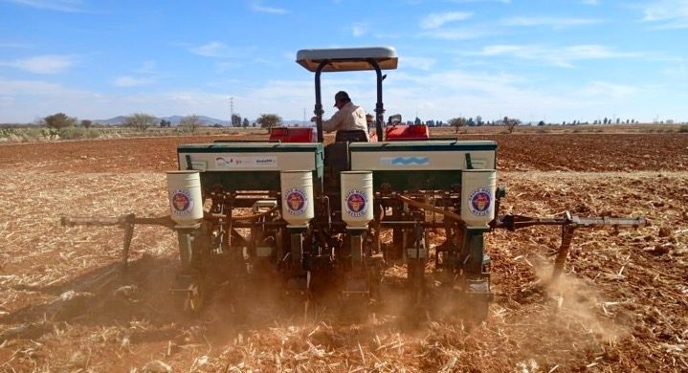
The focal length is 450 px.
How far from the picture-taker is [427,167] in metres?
4.67

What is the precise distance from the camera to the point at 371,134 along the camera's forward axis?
694 cm

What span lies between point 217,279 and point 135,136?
64.0 metres

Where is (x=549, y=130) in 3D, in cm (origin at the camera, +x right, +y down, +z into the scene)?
(3523, -959, 7700)

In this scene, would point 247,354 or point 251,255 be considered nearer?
point 247,354

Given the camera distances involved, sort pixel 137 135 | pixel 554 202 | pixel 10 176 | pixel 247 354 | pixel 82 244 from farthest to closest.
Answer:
1. pixel 137 135
2. pixel 10 176
3. pixel 554 202
4. pixel 82 244
5. pixel 247 354

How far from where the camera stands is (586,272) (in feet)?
19.6

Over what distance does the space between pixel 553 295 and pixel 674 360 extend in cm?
142

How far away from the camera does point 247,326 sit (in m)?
4.45

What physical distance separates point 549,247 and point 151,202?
900 centimetres

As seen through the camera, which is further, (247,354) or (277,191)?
(277,191)

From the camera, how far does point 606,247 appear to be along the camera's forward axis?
694cm

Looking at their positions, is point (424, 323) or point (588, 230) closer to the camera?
point (424, 323)

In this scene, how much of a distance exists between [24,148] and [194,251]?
37080 mm

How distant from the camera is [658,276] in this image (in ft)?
18.7

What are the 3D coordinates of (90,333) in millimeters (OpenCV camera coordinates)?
(-2476, 1434, 4391)

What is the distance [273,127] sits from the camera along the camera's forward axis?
20.8 feet

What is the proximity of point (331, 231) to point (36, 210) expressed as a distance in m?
8.36

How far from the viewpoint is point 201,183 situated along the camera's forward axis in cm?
496

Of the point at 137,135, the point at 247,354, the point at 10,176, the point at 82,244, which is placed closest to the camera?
the point at 247,354

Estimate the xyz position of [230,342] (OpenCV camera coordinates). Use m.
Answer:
(-1.05, 1.44, 4.13)

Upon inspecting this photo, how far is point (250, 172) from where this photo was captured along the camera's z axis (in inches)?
192

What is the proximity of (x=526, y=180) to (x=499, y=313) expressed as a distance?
1050 centimetres
